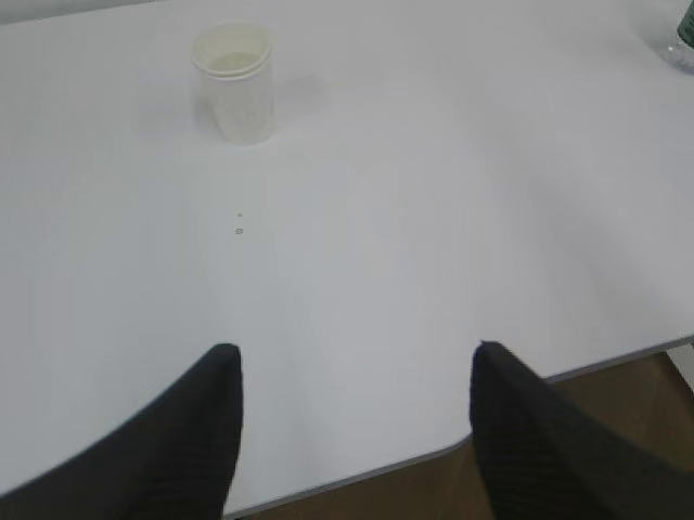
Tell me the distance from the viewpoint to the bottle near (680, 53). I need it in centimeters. around 55.8 centimeters
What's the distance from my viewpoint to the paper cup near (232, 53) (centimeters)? around 49.1 centimeters
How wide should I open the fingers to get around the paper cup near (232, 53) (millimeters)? around 57 millimeters
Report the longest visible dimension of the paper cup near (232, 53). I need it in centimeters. around 10.5 centimeters
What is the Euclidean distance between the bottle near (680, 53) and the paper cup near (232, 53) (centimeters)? around 45.6 centimeters
